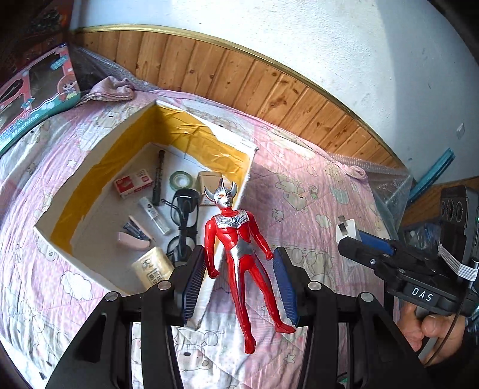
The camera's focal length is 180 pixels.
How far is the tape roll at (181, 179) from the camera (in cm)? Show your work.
Actual span ~ 4.8 cm
Edges: (169, 182), (192, 177)
Span in pixels = sqrt((192 - 169)**2 + (182 - 177)**2) = 24 px
Distance = focal length * actual span / span in pixels = 180 * 4.8 / 24 = 36.0 cm
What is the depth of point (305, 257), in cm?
39.4
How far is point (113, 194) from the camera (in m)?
0.28
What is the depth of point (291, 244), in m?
0.40
